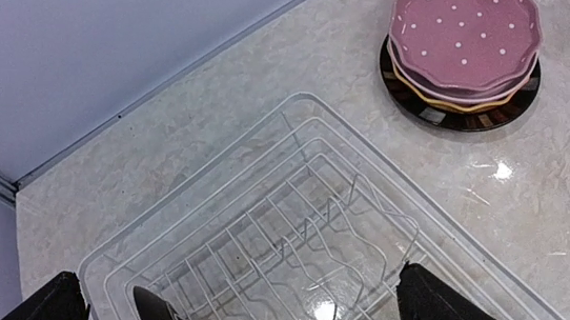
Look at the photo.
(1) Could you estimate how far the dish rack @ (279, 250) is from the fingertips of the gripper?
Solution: 323 mm
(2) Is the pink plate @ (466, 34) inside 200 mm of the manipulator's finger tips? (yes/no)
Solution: no
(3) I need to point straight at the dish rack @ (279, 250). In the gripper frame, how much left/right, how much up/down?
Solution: right: 50 mm / down: 228 mm
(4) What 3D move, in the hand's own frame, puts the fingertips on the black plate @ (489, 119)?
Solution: right: 293 mm / down: 81 mm / forward: 252 mm
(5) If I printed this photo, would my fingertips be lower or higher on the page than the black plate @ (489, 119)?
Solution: lower
